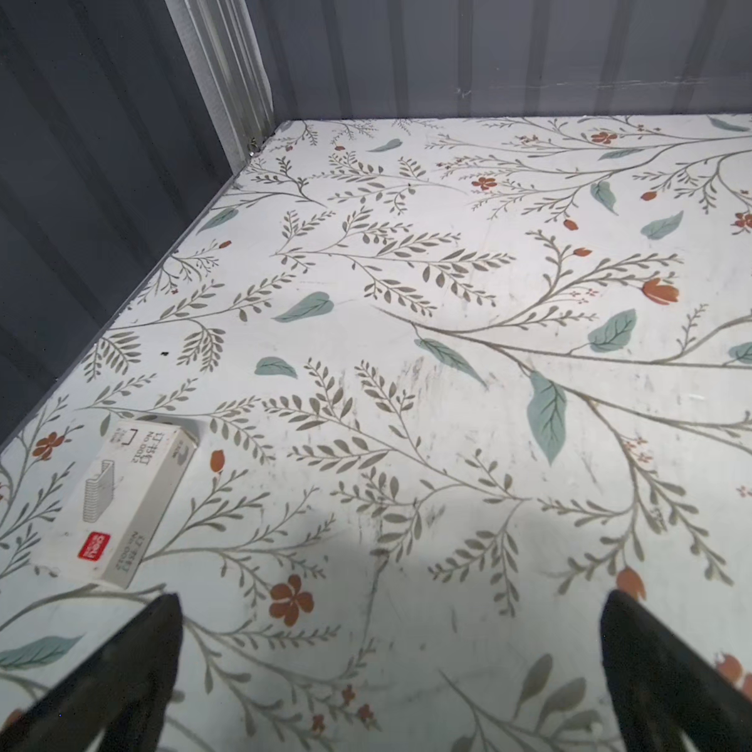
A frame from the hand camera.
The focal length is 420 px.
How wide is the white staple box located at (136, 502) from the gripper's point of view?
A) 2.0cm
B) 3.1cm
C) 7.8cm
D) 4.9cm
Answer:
B
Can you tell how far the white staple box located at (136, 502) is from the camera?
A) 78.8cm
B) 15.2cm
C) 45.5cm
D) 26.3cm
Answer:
B
